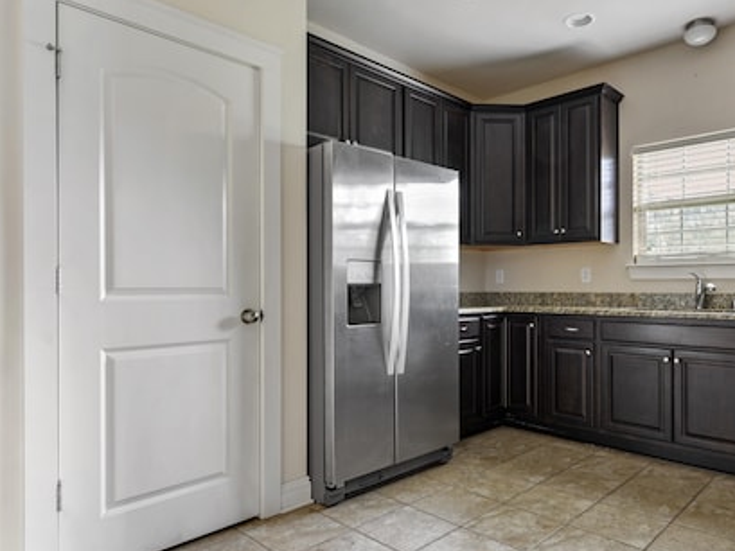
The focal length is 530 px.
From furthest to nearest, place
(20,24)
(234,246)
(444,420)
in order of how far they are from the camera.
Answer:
(444,420), (234,246), (20,24)

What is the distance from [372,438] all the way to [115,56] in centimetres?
209

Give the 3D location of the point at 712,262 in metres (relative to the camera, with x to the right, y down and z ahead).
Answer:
(2.39, -0.09, 3.35)

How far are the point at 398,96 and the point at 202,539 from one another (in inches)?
115

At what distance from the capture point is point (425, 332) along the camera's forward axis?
309 centimetres

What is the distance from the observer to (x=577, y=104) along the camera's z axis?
12.7ft

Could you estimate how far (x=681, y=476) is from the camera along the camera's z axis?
2.84m

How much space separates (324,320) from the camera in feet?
8.97

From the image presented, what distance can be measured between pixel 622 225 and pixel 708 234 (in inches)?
24.1

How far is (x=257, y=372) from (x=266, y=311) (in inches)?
11.3

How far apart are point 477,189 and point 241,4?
91.5 inches

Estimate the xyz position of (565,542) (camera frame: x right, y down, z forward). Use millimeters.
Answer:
(852, 1147, 2154)

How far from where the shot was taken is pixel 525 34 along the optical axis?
12.0ft

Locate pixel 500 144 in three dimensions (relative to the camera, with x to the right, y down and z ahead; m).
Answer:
(1.11, -1.08, 4.23)

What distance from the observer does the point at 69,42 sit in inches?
82.1

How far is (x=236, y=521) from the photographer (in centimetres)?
249

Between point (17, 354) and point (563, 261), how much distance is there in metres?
3.64

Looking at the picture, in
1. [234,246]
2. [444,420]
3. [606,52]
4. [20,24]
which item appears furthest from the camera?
[606,52]

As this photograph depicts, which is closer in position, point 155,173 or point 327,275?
point 155,173

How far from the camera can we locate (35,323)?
2005 mm

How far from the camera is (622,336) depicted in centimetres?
329

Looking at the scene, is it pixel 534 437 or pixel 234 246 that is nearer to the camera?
pixel 234 246

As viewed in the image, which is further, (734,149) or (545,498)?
(734,149)
